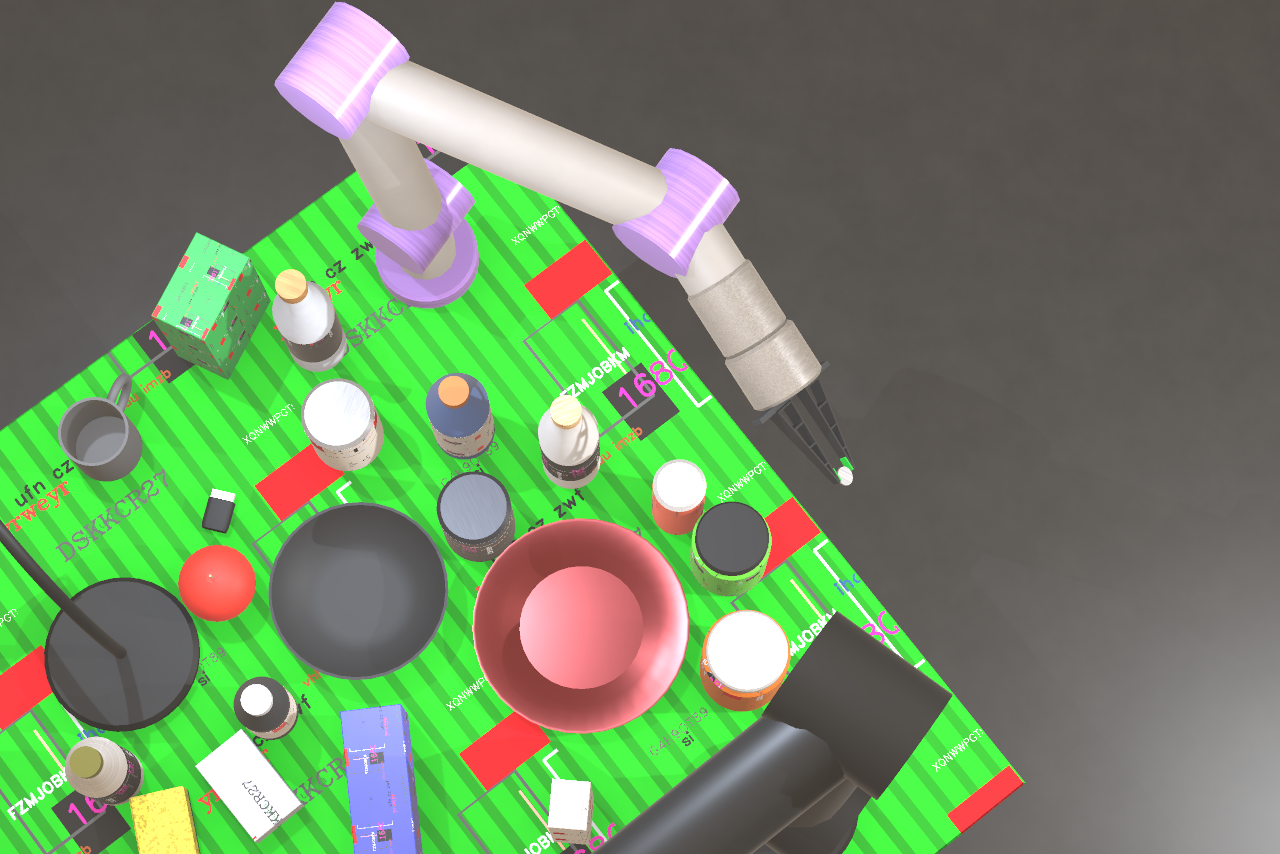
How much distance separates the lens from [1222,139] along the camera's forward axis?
352.9 cm

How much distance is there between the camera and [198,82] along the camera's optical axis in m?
3.54

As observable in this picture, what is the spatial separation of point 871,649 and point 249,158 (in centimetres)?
156.0

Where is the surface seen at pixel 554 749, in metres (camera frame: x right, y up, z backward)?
(-0.087, -0.327, -2.736)

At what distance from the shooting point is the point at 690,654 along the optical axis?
2.76m

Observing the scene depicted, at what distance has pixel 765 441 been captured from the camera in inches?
135.38

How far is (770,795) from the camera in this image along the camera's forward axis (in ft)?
7.33

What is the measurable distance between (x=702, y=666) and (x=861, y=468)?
819 millimetres

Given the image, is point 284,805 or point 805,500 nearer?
point 284,805

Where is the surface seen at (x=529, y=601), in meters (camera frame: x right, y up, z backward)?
(-0.113, -0.179, -2.765)

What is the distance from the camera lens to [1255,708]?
336.5 cm

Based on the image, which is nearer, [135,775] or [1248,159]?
[135,775]

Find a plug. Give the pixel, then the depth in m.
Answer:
(219, 511), 2.774 m

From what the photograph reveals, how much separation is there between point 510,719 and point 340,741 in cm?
17.4

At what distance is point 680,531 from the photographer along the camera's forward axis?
276.2cm

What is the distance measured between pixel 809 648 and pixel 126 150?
1629 mm

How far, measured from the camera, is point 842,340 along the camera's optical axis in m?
3.47

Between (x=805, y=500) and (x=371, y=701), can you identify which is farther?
(x=805, y=500)
